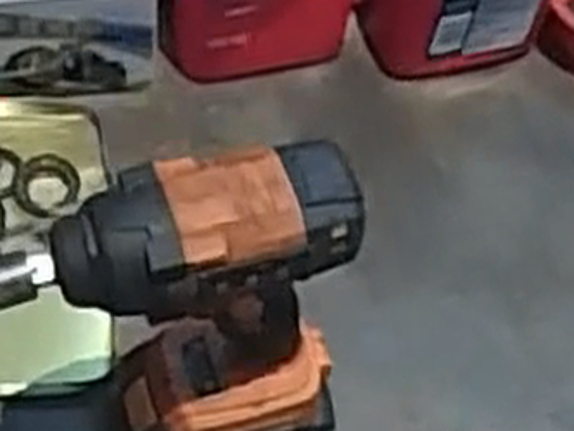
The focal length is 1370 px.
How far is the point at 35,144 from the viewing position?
2.933 feet

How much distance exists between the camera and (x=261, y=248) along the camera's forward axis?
60.3 cm

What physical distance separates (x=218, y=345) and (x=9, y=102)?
0.282 m

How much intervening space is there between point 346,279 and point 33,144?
226 mm

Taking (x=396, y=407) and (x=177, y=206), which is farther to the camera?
(x=396, y=407)

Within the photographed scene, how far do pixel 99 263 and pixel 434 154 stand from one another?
0.380 metres

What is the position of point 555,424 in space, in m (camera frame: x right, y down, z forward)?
(0.155, 0.122, 0.834)

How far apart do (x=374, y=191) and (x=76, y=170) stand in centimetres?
19.1

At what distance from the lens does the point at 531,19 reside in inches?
36.98

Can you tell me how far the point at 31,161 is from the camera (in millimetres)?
895

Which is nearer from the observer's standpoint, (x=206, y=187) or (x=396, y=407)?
(x=206, y=187)

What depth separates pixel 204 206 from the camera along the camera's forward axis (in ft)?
1.955

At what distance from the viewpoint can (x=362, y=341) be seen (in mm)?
831

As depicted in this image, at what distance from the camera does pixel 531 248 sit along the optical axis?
2.930 ft

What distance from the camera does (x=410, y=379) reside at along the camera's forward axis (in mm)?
826

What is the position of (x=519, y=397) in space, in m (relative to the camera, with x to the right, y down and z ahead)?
(0.135, 0.107, 0.837)

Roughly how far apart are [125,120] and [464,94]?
233 mm

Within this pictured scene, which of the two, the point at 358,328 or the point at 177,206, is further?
the point at 358,328

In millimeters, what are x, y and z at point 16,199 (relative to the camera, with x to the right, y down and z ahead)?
(-179, -10, 893)

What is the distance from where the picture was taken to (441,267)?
2.858 feet

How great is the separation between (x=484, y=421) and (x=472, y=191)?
15.8 cm
